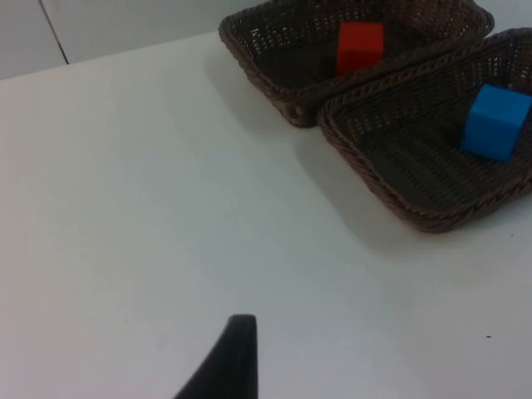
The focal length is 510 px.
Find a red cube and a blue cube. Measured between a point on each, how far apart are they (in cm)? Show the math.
Red cube: at (361, 43), depth ≈ 58.3 cm
Blue cube: at (497, 114), depth ≈ 49.3 cm
Offset in the image plane ≈ 15.0 cm
Depth offset = 58.3 - 49.3 = 9.0 cm
Distance = sqrt(offset in the image plane^2 + depth offset^2) = sqrt(15.0^2 + 9.0^2) = 17.5 cm
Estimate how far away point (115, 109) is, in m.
0.649
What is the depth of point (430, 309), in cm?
43.5
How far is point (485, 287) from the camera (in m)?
0.445
